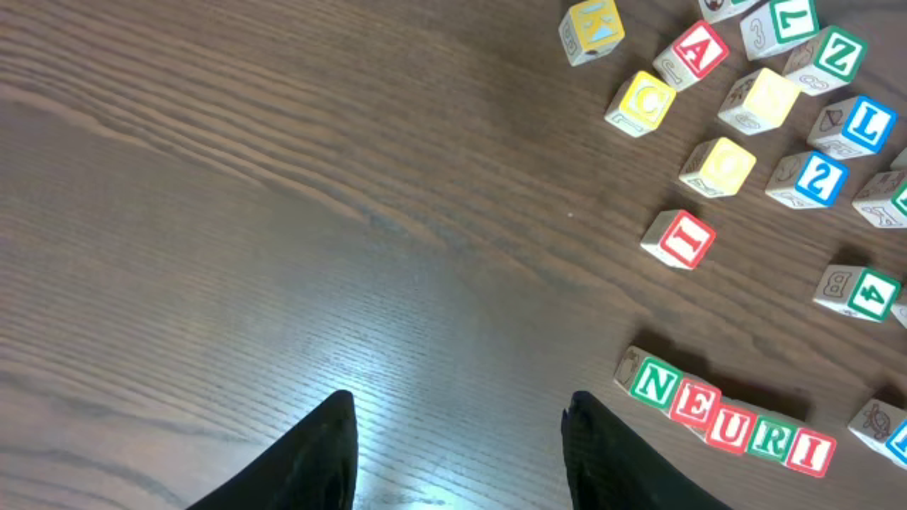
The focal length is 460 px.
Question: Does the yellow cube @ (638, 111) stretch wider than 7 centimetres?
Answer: No

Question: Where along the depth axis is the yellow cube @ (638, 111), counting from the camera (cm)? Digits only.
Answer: 30.2

